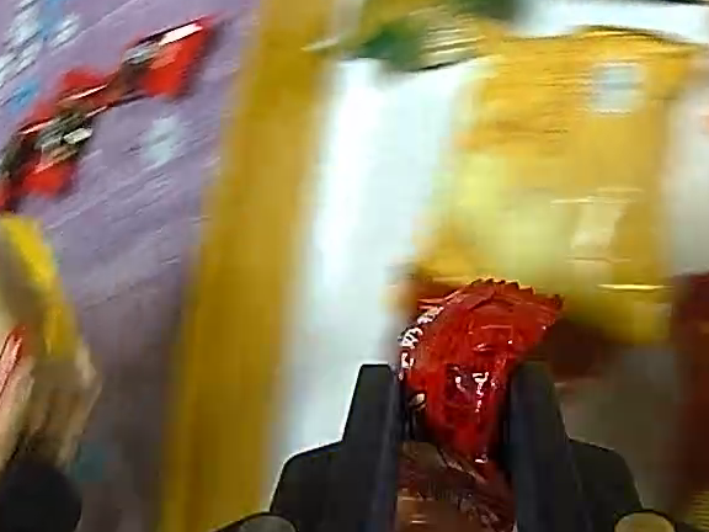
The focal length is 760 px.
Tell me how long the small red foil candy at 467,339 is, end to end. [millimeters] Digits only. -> 28
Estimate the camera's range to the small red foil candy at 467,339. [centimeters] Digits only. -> 11.8
